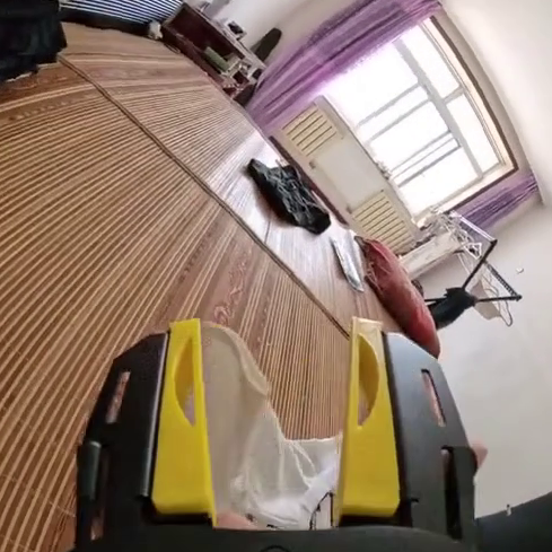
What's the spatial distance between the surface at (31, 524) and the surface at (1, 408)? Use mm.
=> About 133 mm, straight-line.
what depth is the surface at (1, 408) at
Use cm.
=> Close to 25.3 cm.
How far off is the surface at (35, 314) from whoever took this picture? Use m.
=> 0.349 m, roughly.
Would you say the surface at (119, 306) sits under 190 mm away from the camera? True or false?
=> False.
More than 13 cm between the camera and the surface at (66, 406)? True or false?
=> True.
